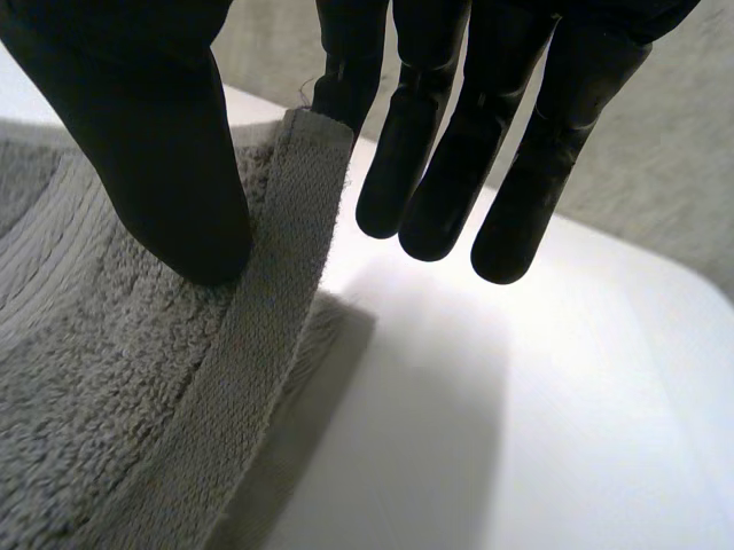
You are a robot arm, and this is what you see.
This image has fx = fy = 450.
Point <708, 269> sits 0.53 meters from the camera.
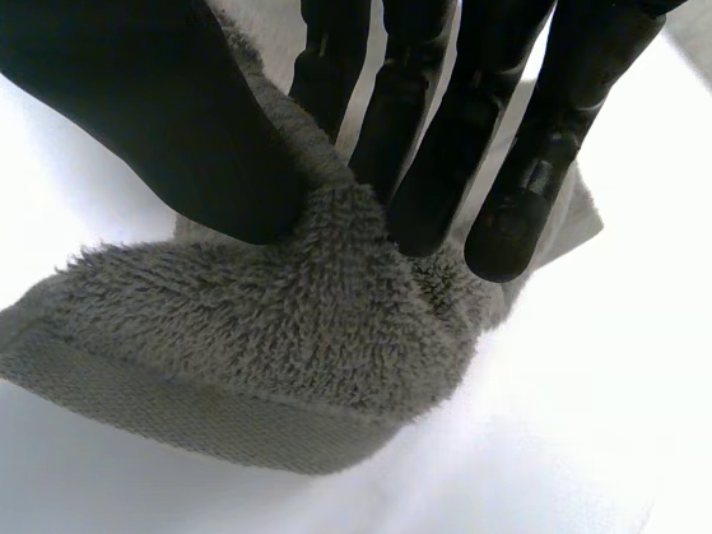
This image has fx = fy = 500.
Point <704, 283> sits 0.43 meters from the camera.
